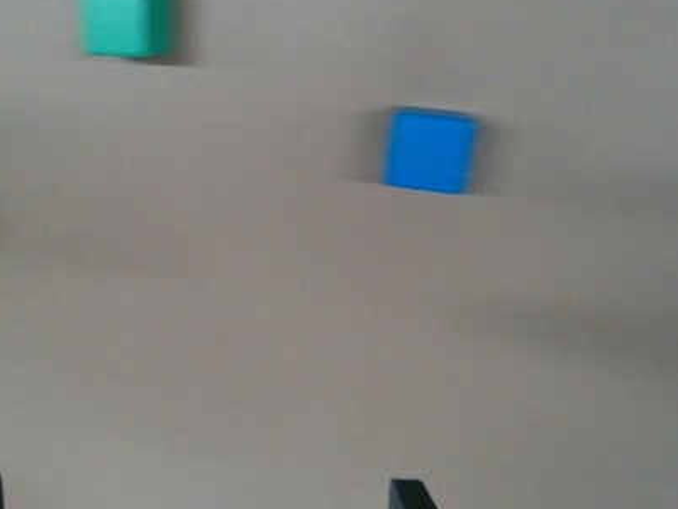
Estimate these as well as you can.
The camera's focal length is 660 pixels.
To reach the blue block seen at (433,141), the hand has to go right.
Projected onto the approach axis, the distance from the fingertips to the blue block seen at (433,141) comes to 0.277 metres.
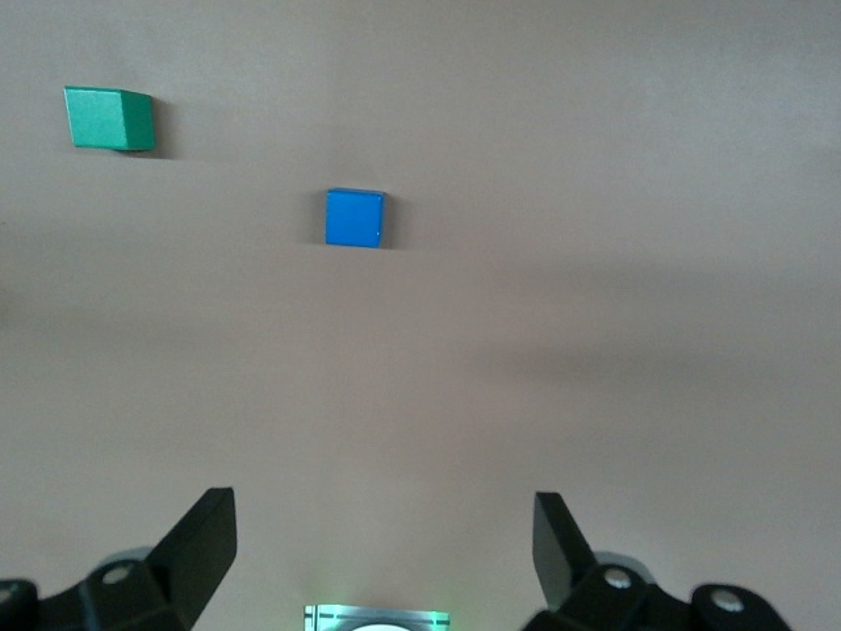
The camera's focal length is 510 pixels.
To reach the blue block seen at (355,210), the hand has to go left.
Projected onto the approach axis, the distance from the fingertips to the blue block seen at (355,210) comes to 0.324 metres.
